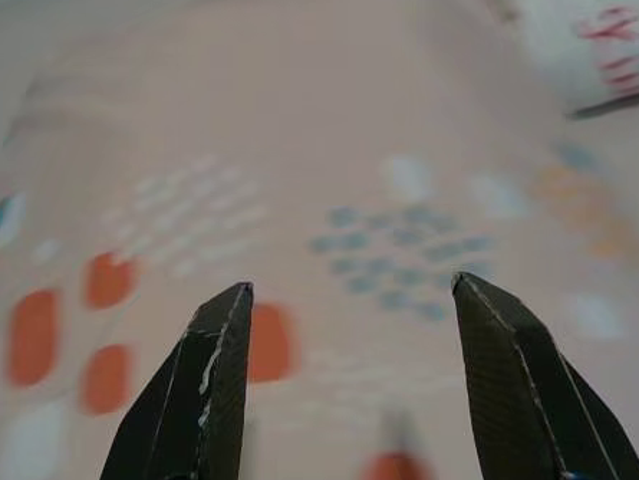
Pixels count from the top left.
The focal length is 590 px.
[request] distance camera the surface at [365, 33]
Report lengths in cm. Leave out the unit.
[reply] 31.9
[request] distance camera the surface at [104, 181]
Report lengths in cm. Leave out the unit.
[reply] 25.9
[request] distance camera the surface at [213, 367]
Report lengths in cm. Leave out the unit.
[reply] 8.5
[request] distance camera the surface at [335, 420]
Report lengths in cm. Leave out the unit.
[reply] 18.2
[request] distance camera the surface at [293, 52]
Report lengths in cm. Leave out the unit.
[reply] 30.8
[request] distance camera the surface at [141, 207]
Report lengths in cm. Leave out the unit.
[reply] 24.1
